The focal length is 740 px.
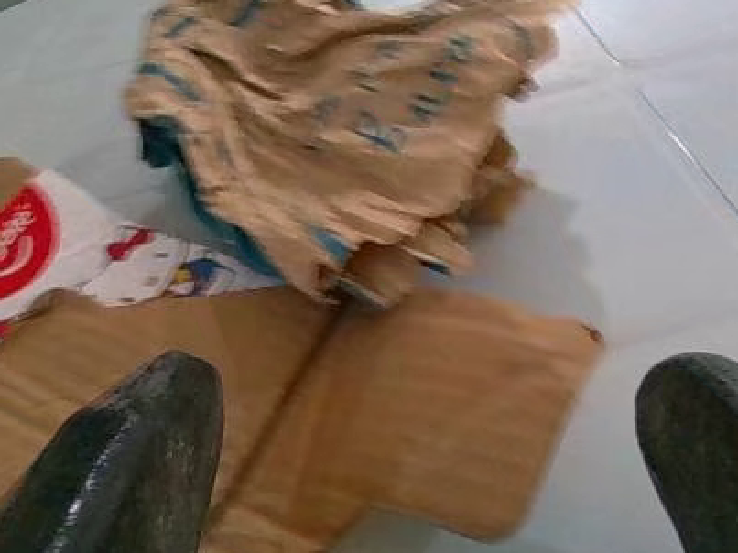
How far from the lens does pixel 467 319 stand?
0.128 metres

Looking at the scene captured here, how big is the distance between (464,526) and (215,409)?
0.040 metres

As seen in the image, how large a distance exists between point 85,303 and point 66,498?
10.1cm

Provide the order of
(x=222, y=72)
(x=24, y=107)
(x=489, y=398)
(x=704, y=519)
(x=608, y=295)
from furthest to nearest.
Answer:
(x=24, y=107), (x=222, y=72), (x=608, y=295), (x=489, y=398), (x=704, y=519)

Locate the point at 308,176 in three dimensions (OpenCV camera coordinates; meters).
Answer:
(-0.013, -0.021, 0.163)

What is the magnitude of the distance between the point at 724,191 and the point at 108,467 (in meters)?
0.153

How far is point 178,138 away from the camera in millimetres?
180

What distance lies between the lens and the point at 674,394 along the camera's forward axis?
0.307 ft

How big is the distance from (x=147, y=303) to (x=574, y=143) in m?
0.115

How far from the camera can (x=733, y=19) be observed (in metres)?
0.242

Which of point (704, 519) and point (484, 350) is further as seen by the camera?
point (484, 350)

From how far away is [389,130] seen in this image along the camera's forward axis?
15.9 centimetres

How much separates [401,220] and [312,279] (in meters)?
0.021

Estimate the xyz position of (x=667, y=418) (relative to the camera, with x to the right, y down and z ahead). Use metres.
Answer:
(0.039, 0.019, 0.096)

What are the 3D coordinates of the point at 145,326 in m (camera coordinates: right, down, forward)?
(-0.046, 0.011, 0.151)

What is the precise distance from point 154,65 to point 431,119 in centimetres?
8.0

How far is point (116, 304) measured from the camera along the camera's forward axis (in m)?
0.157

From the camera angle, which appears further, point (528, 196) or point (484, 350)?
point (528, 196)

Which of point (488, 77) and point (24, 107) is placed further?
point (24, 107)

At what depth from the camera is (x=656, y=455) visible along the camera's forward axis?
0.328 ft

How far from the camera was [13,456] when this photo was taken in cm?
12.8

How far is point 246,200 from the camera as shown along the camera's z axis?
0.518 feet

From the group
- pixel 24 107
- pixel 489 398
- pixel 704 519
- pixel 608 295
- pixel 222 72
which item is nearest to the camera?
pixel 704 519
